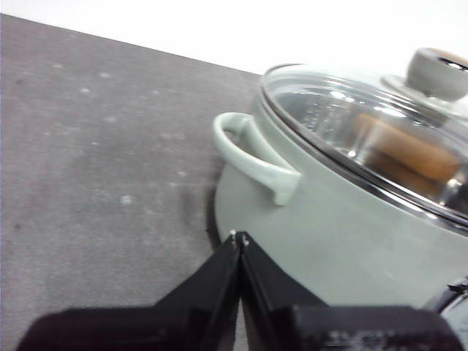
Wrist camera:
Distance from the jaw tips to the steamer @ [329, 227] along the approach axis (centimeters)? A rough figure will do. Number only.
5
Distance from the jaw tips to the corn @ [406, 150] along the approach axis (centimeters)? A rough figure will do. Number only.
19
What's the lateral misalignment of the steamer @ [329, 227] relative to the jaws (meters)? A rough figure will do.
0.05 right
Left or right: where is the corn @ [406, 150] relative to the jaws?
right
